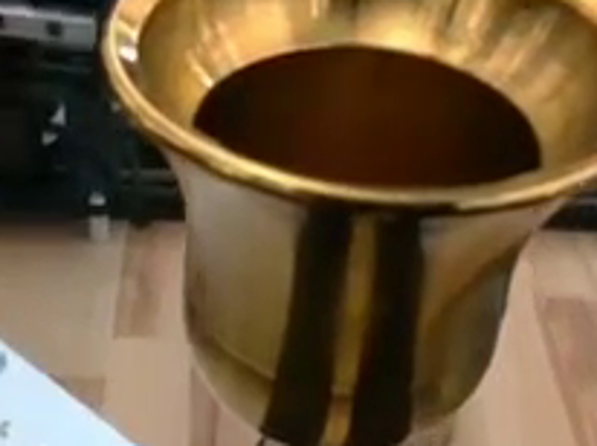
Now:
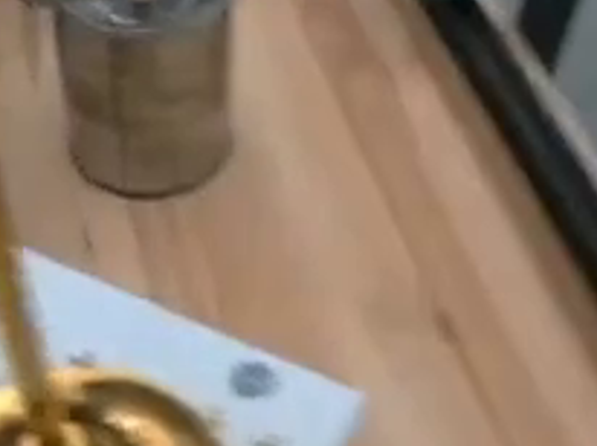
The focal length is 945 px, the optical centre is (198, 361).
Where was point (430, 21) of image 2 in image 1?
out of view
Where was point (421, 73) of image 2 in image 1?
out of view
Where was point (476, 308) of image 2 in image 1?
out of view
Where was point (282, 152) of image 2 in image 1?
out of view
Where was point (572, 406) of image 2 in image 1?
out of view
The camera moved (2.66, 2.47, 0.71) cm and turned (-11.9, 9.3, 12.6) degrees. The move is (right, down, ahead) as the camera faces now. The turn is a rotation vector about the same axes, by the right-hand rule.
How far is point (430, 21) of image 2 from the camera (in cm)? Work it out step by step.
Same point in image 1: out of view, so can't triangulate
Depth ≈ 49.8 cm
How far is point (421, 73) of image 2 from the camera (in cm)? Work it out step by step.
Same point in image 1: out of view, so can't triangulate
Depth ≈ 47.7 cm
